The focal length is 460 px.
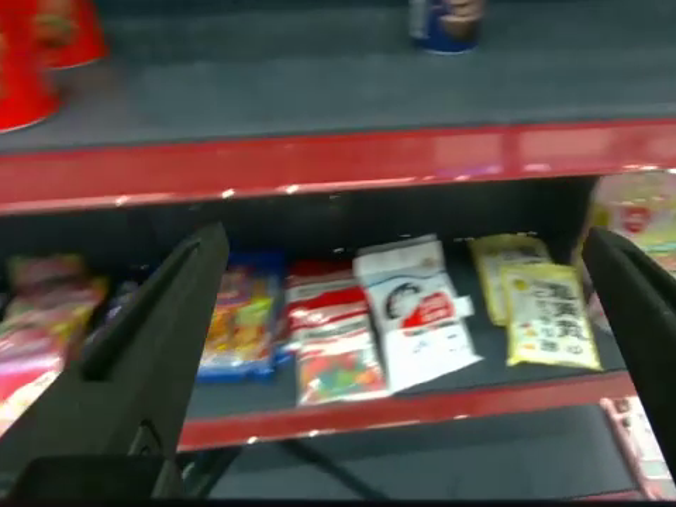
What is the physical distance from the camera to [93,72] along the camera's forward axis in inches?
17.70

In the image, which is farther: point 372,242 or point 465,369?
point 372,242

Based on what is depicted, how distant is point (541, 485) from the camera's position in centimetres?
90.4

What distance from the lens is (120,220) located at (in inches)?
30.14

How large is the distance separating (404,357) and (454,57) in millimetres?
401

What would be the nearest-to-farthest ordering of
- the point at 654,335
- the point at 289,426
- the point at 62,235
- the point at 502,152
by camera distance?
the point at 654,335 → the point at 502,152 → the point at 289,426 → the point at 62,235

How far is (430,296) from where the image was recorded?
696mm

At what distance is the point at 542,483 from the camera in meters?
0.906

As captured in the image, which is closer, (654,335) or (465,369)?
(654,335)

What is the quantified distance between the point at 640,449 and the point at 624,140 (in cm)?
84.7

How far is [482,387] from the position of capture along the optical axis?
2.103 feet

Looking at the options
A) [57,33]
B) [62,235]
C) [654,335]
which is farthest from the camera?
[62,235]

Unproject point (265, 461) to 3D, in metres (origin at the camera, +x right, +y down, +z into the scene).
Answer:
(-0.149, 0.433, 0.965)

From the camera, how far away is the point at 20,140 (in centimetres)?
35.4

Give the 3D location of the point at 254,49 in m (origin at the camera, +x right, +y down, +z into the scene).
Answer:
(-0.083, -0.204, 0.474)

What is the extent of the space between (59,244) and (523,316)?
755 mm

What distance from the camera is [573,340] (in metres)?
0.658

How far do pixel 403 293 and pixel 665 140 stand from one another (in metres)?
0.417

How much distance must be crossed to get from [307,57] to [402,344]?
0.402m

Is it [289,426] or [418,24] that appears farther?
[289,426]

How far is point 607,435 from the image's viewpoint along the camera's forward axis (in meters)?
0.953

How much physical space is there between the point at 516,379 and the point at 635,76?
0.424 metres

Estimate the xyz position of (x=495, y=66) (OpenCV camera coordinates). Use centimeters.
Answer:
(14.4, -17.0, 41.3)
